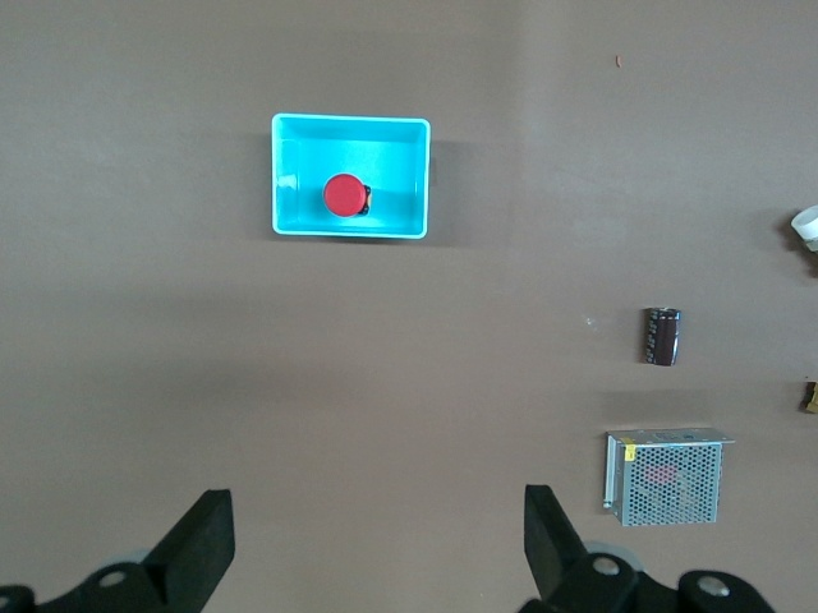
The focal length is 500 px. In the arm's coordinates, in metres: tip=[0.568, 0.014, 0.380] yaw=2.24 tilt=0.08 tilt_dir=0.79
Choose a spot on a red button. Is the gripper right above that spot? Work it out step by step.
Red button: pixel (345, 192)
Spot straight below the gripper: (400, 310)
Error right in the image ≈ -0.044 m
Error up in the image ≈ 0.123 m
Image right, in the arm's axes = (cos(yaw), sin(yaw)) = (cos(2.24), sin(2.24)) = (-0.620, 0.784)
Image up, in the arm's axes = (-sin(yaw), cos(yaw)) = (-0.784, -0.620)
Move = error right · image right + error up · image up = -0.044 · (-0.620, 0.784) + 0.123 · (-0.784, -0.620) = (-0.069, -0.111) m
Goal = tip + move = (0.568, 0.014) + (-0.069, -0.111) = (0.499, -0.097) m
Length of the move = √((-0.069)² + (-0.111)²) = 0.131 m
Lined up (within 0.02 m)? 0.131 ≥ 0.02, so no
